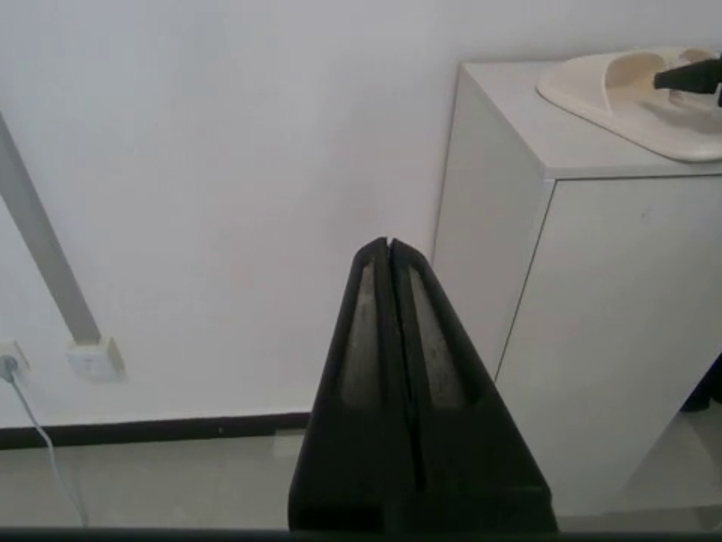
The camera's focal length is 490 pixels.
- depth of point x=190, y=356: 862mm.
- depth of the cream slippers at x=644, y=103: 453mm.
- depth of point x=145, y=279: 741mm.
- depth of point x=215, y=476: 962mm.
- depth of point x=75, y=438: 974mm.
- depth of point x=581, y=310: 457mm.
